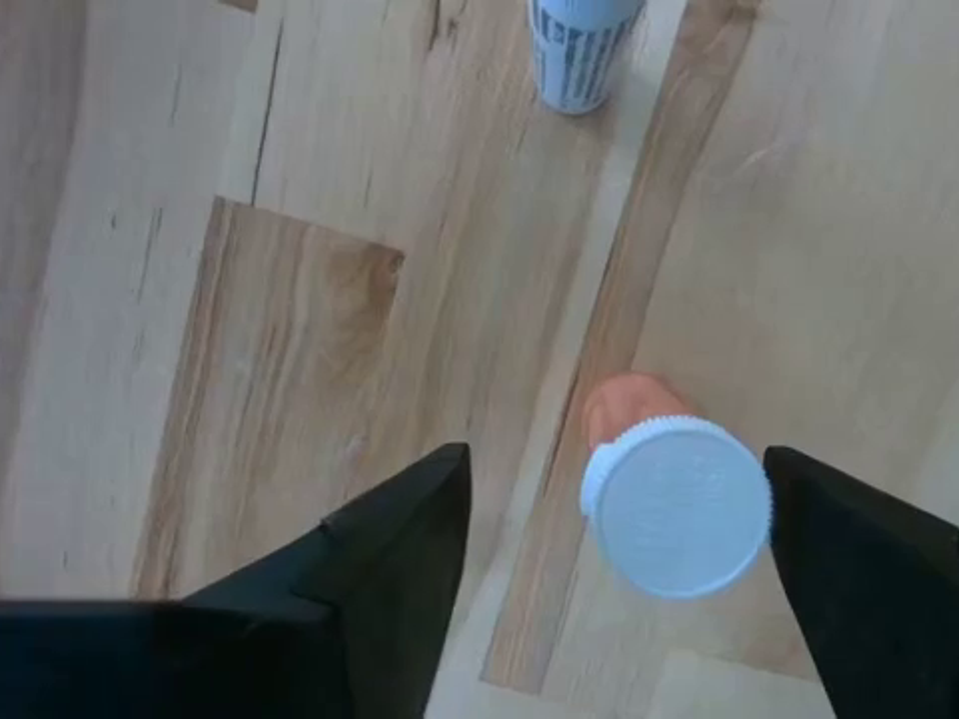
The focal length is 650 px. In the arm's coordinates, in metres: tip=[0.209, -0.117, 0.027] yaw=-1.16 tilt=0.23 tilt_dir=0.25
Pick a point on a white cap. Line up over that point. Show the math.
White cap: at (674, 500)
Where the gripper would land: (629, 478)
Error right in the image ≈ 0.003 m
Error up in the image ≈ 0.003 m
Image right, in the arm's axes = (cos(yaw), sin(yaw)) = (cos(-1.16), sin(-1.16)) = (0.399, -0.917)
Image up, in the arm's axes = (-sin(yaw), cos(yaw)) = (0.917, 0.399)
Move = error right · image right + error up · image up = 0.003 · (0.399, -0.917) + 0.003 · (0.917, 0.399) = (0.004, -0.002) m
Target = tip + move = (0.209, -0.117) + (0.004, -0.002) = (0.213, -0.119) m
Length of the move = √(0.004² + (-0.002)²) = 0.004 m
Lined up already (within 0.02 m)? 0.004 < 0.02, so yes
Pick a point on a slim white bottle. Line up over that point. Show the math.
Slim white bottle: at (580, 50)
Where the gripper would land: (629, 478)
Error right in the image ≈ -0.008 m
Error up in the image ≈ 0.069 m
Image right, in the arm's axes = (cos(yaw), sin(yaw)) = (cos(-1.16), sin(-1.16)) = (0.399, -0.917)
Image up, in the arm's axes = (-sin(yaw), cos(yaw)) = (0.917, 0.399)
Move = error right · image right + error up · image up = -0.008 · (0.399, -0.917) + 0.069 · (0.917, 0.399) = (0.060, 0.035) m
Target = tip + move = (0.209, -0.117) + (0.060, 0.035) = (0.269, -0.082) m
Length of the move = √(0.060² + 0.035²) = 0.069 m
Lined up already (within 0.02 m)? 0.069 ≥ 0.02, so no
